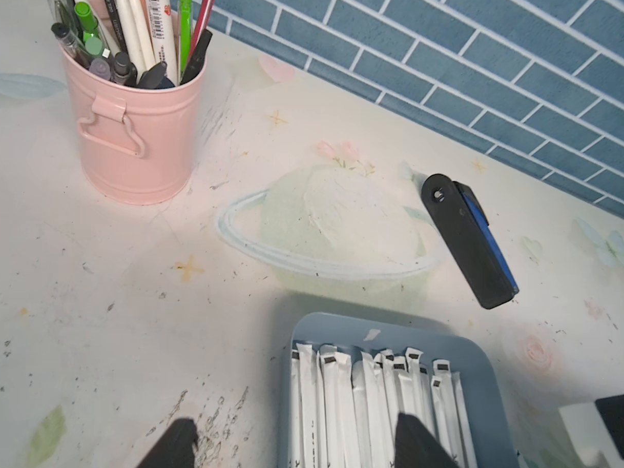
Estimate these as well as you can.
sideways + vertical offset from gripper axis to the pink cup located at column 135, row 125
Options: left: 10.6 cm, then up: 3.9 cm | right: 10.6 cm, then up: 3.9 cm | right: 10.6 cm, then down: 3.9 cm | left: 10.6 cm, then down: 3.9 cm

left: 10.6 cm, then up: 3.9 cm

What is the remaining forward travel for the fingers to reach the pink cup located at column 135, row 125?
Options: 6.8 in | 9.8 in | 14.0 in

6.8 in

